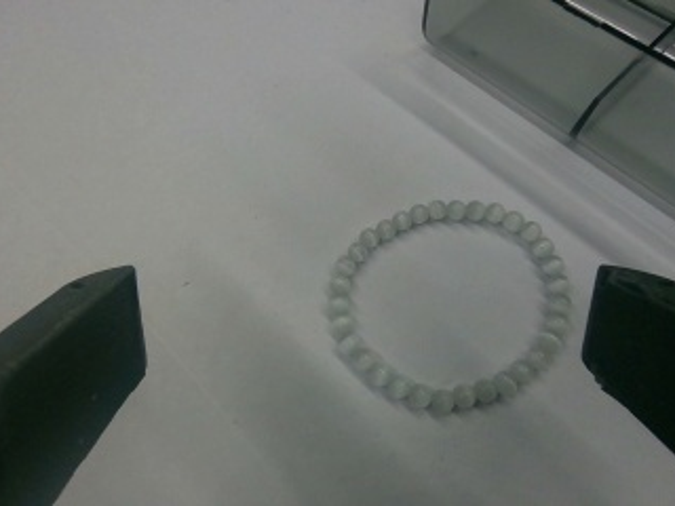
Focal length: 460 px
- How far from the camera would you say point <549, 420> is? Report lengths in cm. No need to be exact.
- Around 12cm
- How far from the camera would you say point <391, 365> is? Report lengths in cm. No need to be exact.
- Around 12cm
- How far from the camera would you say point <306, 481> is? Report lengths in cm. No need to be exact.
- Around 11cm
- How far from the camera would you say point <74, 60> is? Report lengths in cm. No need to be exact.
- Around 17cm
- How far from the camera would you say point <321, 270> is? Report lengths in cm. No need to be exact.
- Around 14cm
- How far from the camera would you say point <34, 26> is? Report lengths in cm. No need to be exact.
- Around 18cm
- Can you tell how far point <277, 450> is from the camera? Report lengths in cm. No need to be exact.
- Around 12cm
